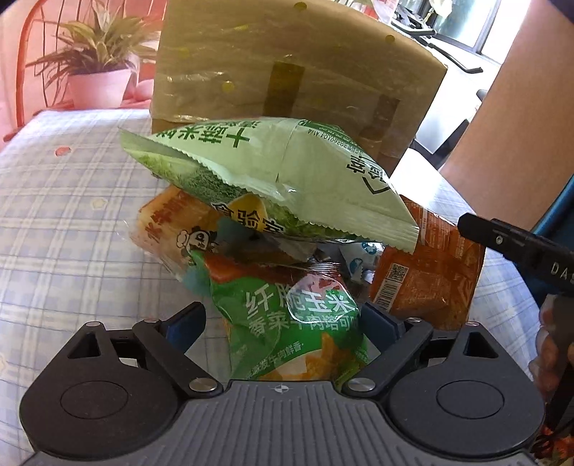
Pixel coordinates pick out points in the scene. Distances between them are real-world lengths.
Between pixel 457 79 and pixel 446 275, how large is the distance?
1.465 meters

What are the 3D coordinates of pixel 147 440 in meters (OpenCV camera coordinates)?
(-0.028, 0.040, 0.038)

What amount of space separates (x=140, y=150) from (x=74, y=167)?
0.217 metres

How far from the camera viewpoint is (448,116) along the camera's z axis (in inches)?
44.33

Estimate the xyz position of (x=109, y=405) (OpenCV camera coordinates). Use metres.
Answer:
(-0.041, 0.039, 0.045)

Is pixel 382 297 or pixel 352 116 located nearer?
pixel 382 297

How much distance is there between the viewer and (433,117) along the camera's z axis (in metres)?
1.241

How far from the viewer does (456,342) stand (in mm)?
71

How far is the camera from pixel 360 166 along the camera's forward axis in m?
0.110

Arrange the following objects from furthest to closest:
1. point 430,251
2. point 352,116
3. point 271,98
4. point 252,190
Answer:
point 352,116
point 271,98
point 430,251
point 252,190

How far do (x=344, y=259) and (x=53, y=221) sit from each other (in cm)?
28.3

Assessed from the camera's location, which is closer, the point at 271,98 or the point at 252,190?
the point at 252,190

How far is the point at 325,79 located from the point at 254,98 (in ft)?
0.222

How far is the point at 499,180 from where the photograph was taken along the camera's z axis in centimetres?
44.8

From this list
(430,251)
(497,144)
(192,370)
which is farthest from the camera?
(497,144)

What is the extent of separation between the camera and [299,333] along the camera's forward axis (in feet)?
0.373

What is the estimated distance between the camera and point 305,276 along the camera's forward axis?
0.138m

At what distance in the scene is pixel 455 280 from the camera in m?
0.191

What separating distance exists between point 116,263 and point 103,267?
0.012 meters

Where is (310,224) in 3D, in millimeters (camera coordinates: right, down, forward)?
(12, -8, 117)

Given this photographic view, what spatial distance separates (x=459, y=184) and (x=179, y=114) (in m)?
0.652

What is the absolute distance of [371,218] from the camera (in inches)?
4.30

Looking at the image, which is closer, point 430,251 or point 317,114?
point 430,251
